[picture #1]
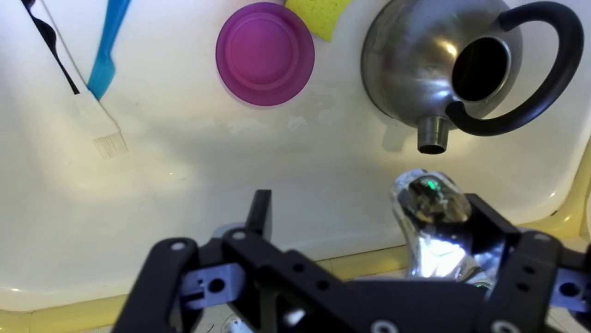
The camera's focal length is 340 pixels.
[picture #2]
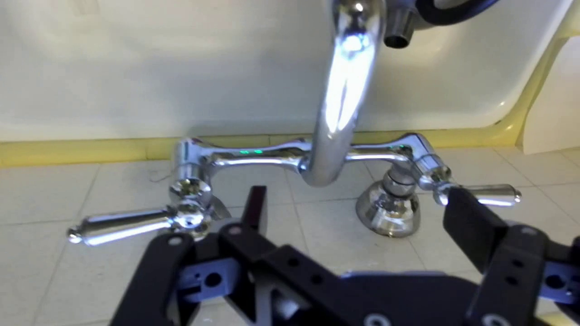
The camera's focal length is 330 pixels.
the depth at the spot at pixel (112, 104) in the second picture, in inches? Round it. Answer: Roughly 17 in from the viewpoint.
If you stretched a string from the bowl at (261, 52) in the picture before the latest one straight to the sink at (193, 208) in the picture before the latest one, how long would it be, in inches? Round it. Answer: It's about 9 in.
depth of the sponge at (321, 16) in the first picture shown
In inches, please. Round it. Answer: Roughly 17 in from the viewpoint.
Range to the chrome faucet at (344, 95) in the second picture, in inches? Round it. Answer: 7 in, roughly.
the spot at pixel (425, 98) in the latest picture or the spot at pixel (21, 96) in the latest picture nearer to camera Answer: The spot at pixel (21, 96) in the latest picture, by the look of it.
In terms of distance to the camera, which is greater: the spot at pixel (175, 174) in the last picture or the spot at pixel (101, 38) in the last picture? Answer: The spot at pixel (101, 38) in the last picture is the more distant one.
